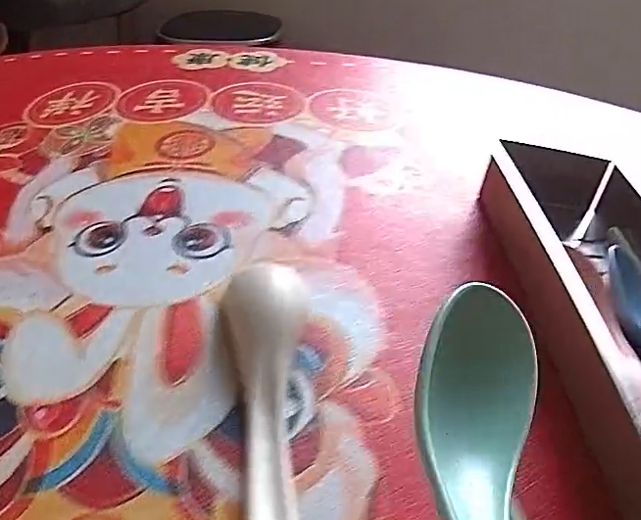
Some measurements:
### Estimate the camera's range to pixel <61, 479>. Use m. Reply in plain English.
Around 0.185 m.

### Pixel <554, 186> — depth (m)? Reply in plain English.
Maybe 0.360 m.

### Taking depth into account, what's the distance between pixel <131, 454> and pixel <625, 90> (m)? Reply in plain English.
Somewhere around 1.427 m.

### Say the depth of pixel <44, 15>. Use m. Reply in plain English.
The camera is 0.850 m from pixel <44, 15>.

